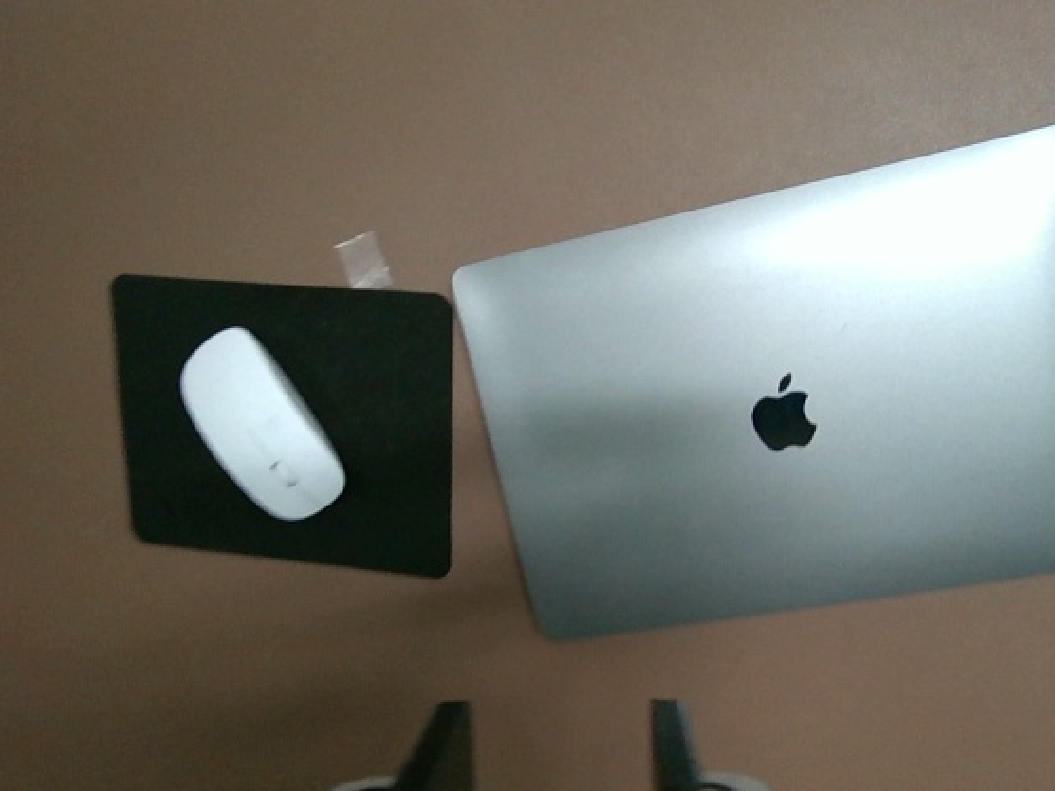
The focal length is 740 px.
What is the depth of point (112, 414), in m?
0.435
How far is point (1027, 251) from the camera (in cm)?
33.8
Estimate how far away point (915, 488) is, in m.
0.368
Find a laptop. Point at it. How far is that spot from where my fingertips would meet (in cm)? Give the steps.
Where the fingertips would meet: at (561, 741), depth ~ 16.4 cm
Laptop: at (814, 393), depth ~ 36.5 cm
Forward = object depth - fingertip depth = 36.5 - 16.4 = 20.1 cm
Right of the fingertips ~ 11.3 cm
Down from the fingertips ~ -9.7 cm
Distance = sqrt(forward**2 + right**2 + down**2) = sqrt(20.1**2 + 11.3**2 + (-9.7)**2) = 25.0 cm
